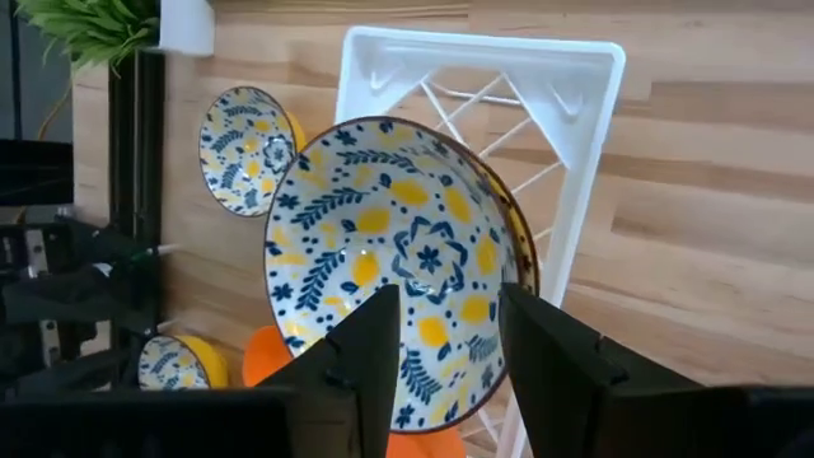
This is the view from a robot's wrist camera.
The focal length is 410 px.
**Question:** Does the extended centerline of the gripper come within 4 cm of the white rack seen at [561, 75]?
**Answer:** No

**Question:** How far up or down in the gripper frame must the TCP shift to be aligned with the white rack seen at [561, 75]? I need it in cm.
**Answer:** For the arm to point straight at the white rack seen at [561, 75], its up/down shift in the gripper's frame is 5.6 cm up.

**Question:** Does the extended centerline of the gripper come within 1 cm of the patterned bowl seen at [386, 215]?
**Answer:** No

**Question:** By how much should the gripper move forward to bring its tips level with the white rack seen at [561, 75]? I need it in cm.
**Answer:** Ignoring sideways offset, the white rack seen at [561, 75] is ahead of the fingertips along the gripper's axis by 10.2 cm.

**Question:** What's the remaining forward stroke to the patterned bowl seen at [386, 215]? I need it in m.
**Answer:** The forward distance from the fingertips along the gripper's pointing direction to the patterned bowl seen at [386, 215] is 0.088 m.

